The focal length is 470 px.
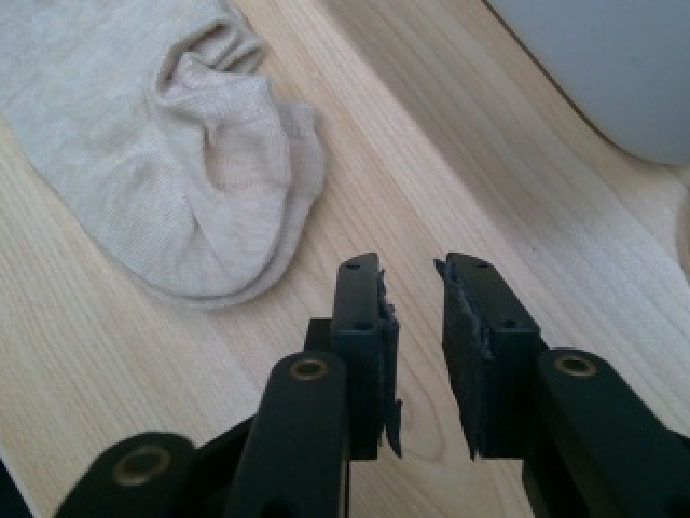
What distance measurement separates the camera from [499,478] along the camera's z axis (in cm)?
14.2

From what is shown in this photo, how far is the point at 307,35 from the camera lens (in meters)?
0.166

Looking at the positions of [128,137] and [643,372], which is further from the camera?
[128,137]

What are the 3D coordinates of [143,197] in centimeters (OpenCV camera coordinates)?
(-6.9, -2.1, 16.5)

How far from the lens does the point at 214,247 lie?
160 mm

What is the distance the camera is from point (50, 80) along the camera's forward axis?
174 mm

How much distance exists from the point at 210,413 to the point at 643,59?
15.8cm

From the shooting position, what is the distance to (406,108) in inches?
6.26

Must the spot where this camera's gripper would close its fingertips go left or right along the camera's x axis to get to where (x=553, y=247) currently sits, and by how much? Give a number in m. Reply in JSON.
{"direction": "right", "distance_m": 0.052}

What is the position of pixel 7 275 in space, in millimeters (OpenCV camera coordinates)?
(-115, 6, 167)

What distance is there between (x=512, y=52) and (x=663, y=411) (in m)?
0.126

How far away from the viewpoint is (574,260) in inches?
5.79

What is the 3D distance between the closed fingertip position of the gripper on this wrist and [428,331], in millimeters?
43

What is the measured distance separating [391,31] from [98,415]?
0.163m

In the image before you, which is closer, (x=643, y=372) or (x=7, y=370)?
(x=643, y=372)

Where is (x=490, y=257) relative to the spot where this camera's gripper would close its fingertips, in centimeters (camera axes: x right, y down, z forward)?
(3.2, -0.7, 3.8)

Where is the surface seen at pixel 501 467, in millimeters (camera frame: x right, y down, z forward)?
(48, 64, 142)

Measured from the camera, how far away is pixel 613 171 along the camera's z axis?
14.9cm

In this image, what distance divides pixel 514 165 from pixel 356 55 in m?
0.066

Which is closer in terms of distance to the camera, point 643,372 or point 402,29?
point 643,372

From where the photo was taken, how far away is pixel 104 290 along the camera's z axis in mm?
162

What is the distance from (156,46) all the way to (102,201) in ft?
0.194

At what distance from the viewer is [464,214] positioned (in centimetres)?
15.3

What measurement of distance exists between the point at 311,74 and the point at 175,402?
119 mm

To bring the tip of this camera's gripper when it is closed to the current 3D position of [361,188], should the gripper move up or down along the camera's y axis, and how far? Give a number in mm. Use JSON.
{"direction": "up", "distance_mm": 30}
